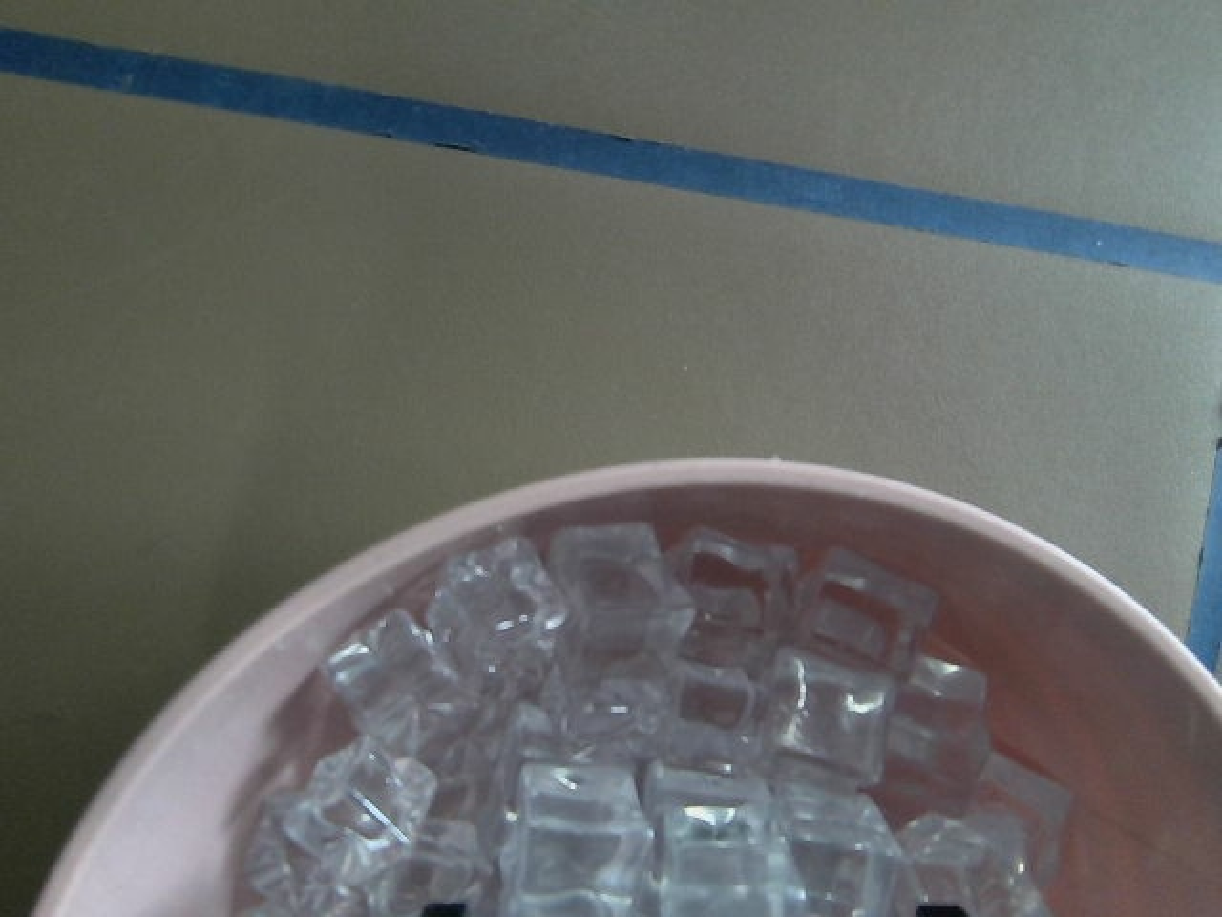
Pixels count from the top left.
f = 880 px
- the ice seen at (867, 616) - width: 0.018m
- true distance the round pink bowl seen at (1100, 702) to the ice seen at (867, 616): 0.042m
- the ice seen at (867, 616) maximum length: 0.026m
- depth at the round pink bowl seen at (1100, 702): 0.155m
